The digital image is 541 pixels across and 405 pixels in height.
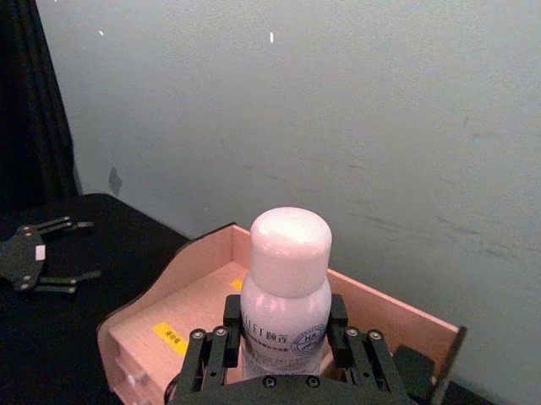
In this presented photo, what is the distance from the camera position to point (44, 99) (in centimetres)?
84.2

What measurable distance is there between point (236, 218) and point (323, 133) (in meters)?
0.227

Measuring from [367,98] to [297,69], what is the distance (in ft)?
0.320

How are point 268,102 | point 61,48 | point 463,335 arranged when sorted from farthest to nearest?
point 61,48 > point 268,102 > point 463,335

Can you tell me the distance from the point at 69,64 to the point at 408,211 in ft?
2.714

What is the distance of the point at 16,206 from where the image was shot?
2.916 feet

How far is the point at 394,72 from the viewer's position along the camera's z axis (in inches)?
13.17

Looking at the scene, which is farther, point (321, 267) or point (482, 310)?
point (482, 310)

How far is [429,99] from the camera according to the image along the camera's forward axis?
0.321m

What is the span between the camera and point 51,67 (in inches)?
33.09

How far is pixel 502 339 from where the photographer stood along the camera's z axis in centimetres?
34.5

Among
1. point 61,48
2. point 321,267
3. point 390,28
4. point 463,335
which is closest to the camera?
point 321,267

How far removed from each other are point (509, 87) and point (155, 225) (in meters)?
0.636

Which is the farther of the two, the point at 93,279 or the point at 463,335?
the point at 93,279

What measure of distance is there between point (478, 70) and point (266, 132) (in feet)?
0.845

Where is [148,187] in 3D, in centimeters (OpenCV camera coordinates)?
(-26.1, -3.3, 72.5)

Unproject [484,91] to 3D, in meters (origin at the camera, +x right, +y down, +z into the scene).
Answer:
(0.192, -0.099, 0.292)

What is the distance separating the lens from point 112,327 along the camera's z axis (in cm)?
33.2

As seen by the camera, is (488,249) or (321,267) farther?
(488,249)

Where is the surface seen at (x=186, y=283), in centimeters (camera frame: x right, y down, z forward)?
(-9.7, 9.7, 39.5)

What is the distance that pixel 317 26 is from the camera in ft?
1.214

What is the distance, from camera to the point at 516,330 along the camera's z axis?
1.096 feet

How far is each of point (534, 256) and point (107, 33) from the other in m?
0.754
